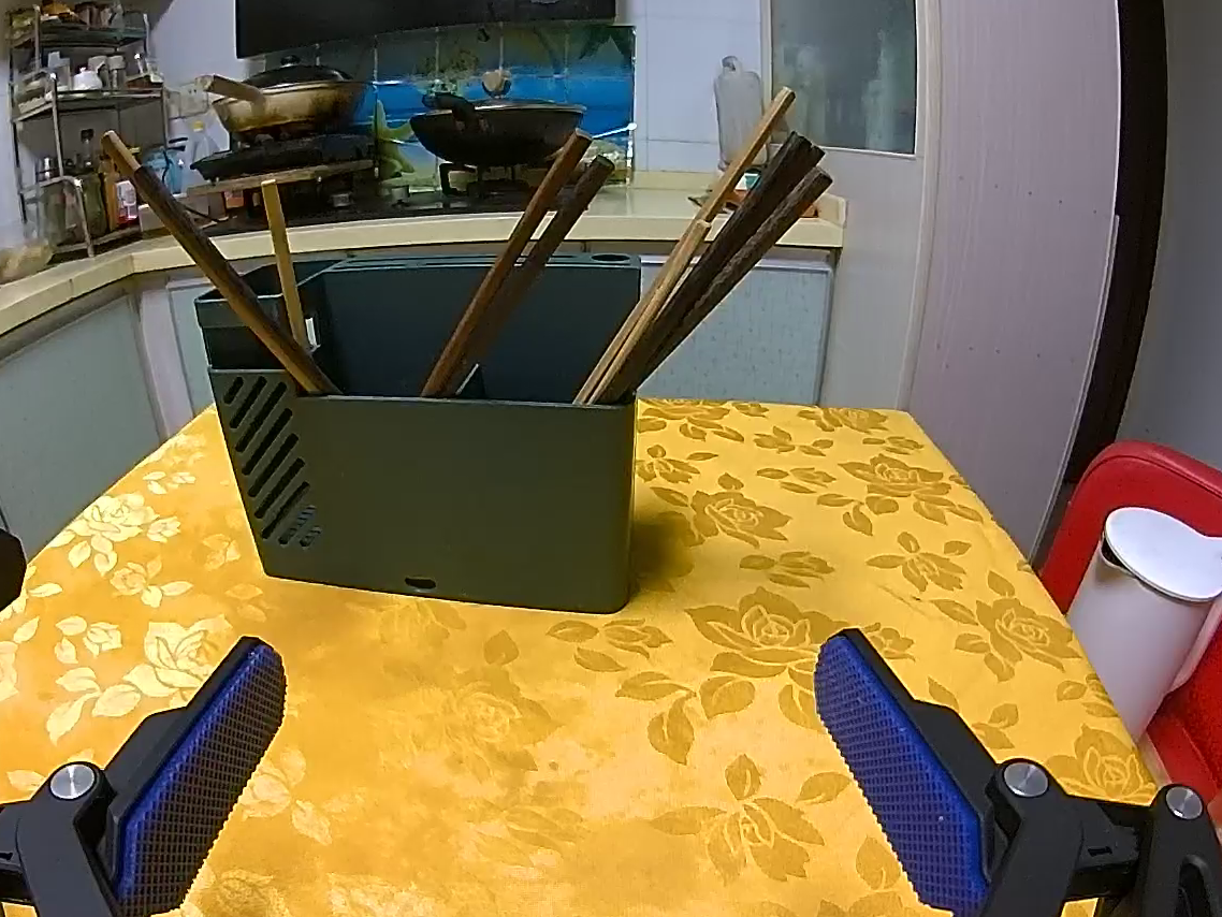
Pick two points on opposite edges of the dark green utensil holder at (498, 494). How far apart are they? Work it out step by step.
Actual size ≈ 17.2 cm
Edge pixels: (418, 258), (418, 594)
Size in pixels = 594 - 258 = 336 px
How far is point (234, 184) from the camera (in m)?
1.017
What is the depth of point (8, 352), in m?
0.708
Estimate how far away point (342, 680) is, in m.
0.287
